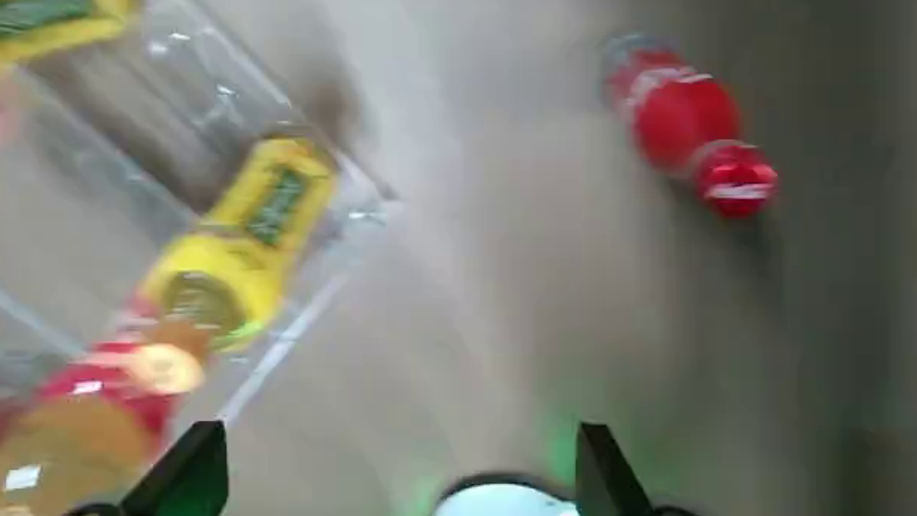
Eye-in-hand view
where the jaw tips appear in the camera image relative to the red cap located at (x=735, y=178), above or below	below
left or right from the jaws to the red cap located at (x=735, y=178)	right
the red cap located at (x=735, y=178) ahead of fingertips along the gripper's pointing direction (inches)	3
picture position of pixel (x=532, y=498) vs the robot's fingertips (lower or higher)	lower
